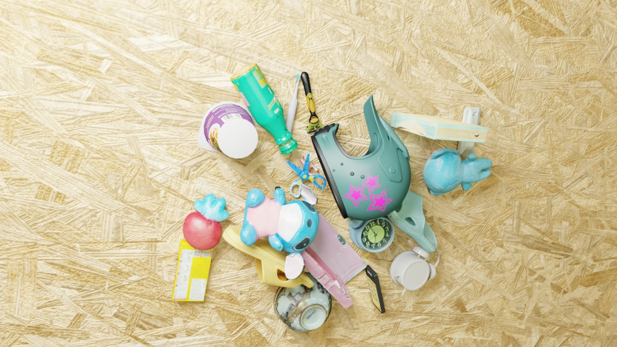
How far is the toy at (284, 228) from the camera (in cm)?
102.3
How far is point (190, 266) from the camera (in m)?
1.048
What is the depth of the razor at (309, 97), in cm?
103.9
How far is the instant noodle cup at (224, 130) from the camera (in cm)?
94.6
